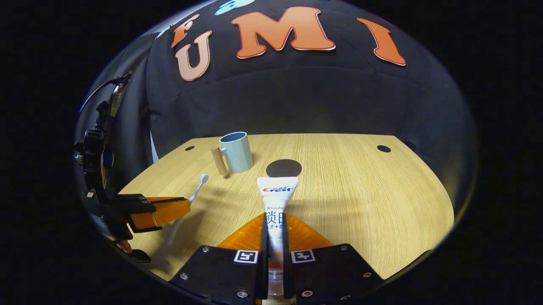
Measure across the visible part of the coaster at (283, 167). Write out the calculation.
Physical size ≈ 9.1 cm
Opposite edges: (266, 168), (301, 167)
Apparent size = √((301 - 266)² + (168 - 167)²) = 35 px
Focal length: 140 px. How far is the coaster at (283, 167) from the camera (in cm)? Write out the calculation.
Distance from the camera = focal length · physical size / apparent size = 140 · 9.1 / 35 = 36.4 cm
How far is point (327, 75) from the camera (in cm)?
34.9
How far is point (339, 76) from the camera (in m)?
0.339
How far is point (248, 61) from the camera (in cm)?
38.2
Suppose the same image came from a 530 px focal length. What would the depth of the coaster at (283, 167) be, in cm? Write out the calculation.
Distance from the camera = focal length · physical size / apparent size = 530 · 9.1 / 35 = 137.8 cm
